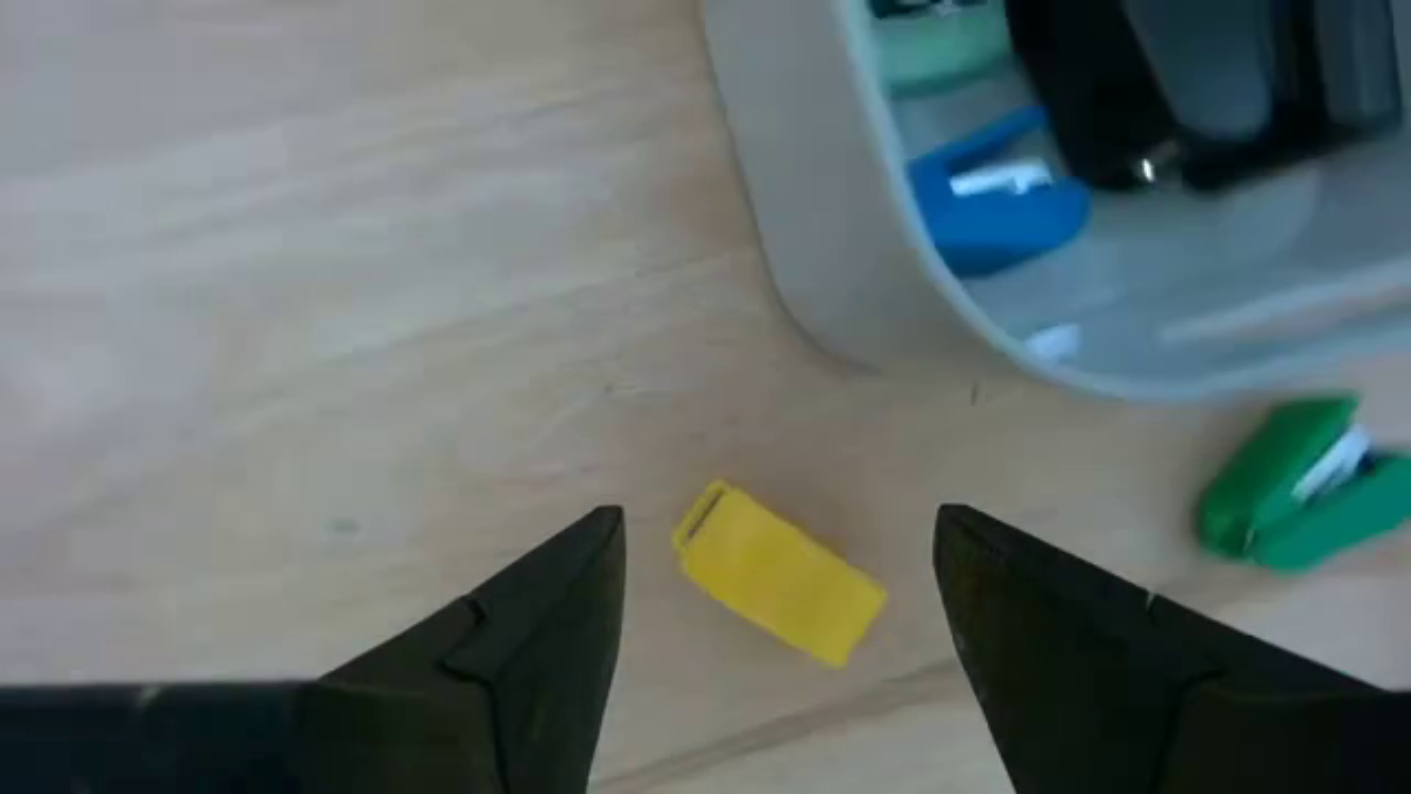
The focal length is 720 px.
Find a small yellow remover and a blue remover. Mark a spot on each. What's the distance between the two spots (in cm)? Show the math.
Small yellow remover: at (777, 576), depth ≈ 12.8 cm
Blue remover: at (997, 204), depth ≈ 12.8 cm
Gap across the image ≈ 7.8 cm
Depth gap = 12.8 − 12.8 = 0.0 cm
Distance = √(gap across the image² + depth gap²) = √(7.8² + 0.0²) = 7.8 cm
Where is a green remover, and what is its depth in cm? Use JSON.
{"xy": [1306, 479], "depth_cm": 14.5}
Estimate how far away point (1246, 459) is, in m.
0.15
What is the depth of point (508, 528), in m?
0.14
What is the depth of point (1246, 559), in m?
0.15
